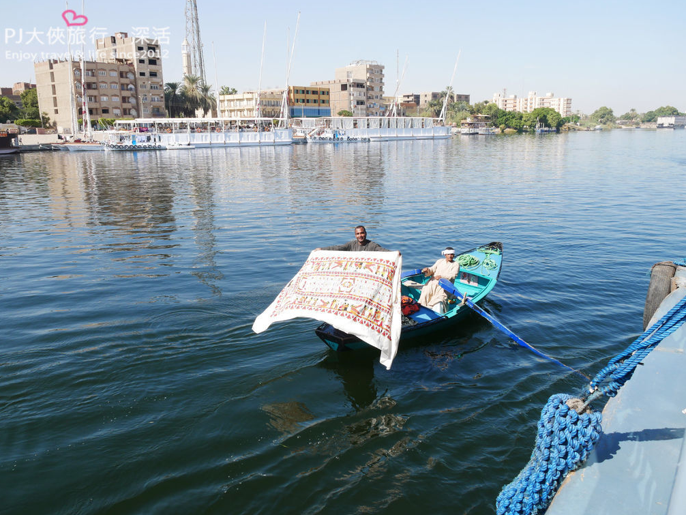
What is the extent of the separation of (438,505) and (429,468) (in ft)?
2.55

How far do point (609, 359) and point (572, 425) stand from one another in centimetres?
685

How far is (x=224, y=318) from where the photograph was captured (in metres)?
13.2

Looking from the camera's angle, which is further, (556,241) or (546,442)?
(556,241)

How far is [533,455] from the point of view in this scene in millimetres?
5999

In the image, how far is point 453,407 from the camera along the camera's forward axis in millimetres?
9365

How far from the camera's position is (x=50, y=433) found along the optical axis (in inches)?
337

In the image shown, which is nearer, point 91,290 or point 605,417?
point 605,417

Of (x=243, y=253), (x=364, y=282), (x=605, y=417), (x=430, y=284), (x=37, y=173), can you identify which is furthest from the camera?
(x=37, y=173)

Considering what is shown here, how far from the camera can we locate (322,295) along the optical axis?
9.97 metres

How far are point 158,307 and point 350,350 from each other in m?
6.32

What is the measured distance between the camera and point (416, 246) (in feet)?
69.2

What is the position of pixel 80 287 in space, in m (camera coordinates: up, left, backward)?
(-0.97, 8.51, -15.72)

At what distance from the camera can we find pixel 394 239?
2239 centimetres

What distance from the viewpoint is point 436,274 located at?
1316cm

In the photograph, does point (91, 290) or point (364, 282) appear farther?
point (91, 290)

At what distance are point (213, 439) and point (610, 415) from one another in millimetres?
6243

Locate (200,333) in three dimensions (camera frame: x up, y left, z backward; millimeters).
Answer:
(-1916, 3618, -12291)

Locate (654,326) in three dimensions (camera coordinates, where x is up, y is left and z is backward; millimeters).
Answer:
(-962, -4350, -6765)

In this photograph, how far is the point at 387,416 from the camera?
29.9ft

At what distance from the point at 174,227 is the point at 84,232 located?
13.8 feet

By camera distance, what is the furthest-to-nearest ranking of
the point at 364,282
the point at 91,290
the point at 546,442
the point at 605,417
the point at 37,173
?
the point at 37,173, the point at 91,290, the point at 364,282, the point at 605,417, the point at 546,442

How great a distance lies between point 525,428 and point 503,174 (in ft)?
139
